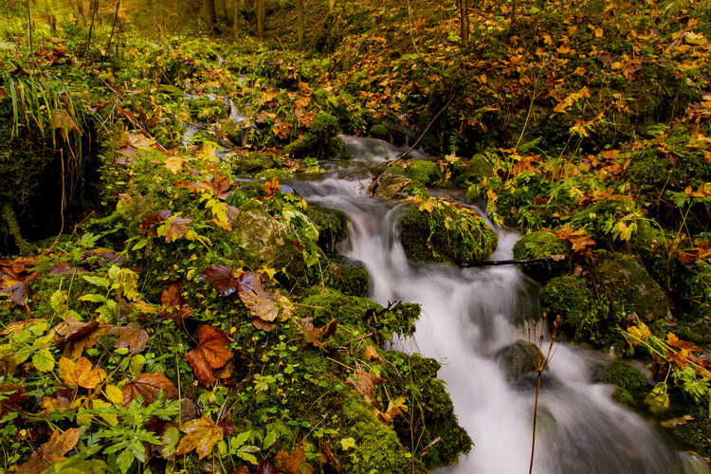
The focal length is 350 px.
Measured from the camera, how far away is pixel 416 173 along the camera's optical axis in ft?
19.4

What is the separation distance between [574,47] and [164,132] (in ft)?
24.0

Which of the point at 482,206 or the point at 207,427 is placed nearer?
the point at 207,427

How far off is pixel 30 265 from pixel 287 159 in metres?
4.45

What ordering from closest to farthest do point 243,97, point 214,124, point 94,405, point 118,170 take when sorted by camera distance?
point 94,405 → point 118,170 → point 214,124 → point 243,97

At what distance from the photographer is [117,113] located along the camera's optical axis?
3.79 m

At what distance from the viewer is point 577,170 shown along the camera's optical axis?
514 cm

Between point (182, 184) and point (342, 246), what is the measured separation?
1.91m

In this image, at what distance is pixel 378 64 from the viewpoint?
1056cm

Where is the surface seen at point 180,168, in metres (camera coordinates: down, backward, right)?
(-0.62, -3.16, -1.58)

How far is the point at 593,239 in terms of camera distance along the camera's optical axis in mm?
4180

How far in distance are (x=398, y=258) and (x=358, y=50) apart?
9936mm

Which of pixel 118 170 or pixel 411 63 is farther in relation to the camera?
pixel 411 63

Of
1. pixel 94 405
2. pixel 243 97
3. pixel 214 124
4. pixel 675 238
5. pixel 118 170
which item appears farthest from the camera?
pixel 243 97

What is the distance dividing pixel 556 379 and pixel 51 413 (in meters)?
3.76

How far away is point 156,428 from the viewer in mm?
1580

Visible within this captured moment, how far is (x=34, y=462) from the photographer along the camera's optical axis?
1343 millimetres

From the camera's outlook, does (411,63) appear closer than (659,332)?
No

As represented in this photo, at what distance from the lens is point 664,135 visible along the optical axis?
199 inches

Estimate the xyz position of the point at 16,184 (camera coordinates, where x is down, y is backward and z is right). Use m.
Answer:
(-0.40, -2.66, -2.57)

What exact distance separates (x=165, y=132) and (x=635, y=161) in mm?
6251

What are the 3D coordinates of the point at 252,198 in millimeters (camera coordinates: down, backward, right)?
(-348, -3184, -932)

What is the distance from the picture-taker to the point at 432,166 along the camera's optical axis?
6.14 metres
